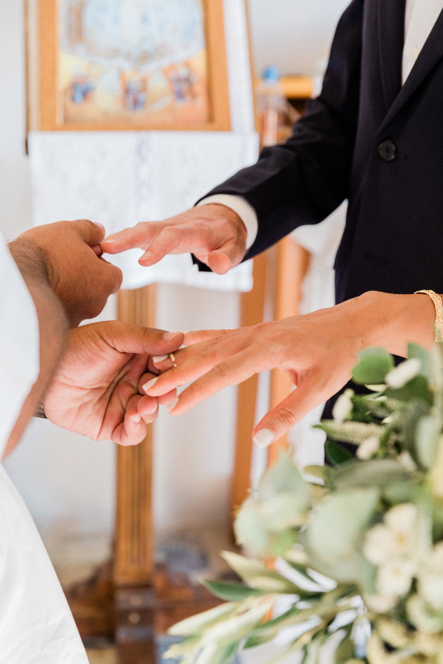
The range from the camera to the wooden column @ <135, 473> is 2.18 m.
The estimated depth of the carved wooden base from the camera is 2.17 m.
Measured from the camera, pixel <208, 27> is 1.97 m away.
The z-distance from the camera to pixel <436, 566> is 0.83 m.
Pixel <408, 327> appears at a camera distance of 1.13 m.
